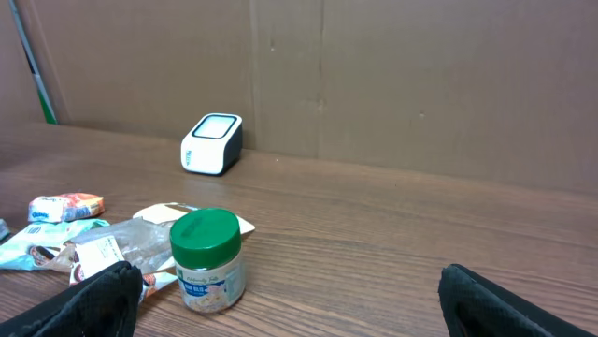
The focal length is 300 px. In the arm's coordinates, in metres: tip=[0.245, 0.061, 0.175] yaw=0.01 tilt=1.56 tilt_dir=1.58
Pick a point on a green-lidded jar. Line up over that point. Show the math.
Green-lidded jar: pixel (204, 232)
Spot straight below the gripper: below the image
Error right in the image ≈ -0.087 m
Error up in the image ≈ 0.160 m
Image right, in the arm's axes = (cos(yaw), sin(yaw)) = (cos(0.01), sin(0.01)) = (1.000, 0.010)
Image up, in the arm's axes = (-sin(yaw), cos(yaw)) = (-0.010, 1.000)
Move = error right × image right + error up × image up = -0.087 × (1.000, 0.010) + 0.160 × (-0.010, 1.000) = (-0.089, 0.159) m
Target = tip + move = (0.245, 0.061) + (-0.089, 0.159) = (0.156, 0.220) m
Distance to move = √((-0.089)² + 0.159²) = 0.182 m
Lined up before the move (within 0.02 m)? 0.182 ≥ 0.02, so no
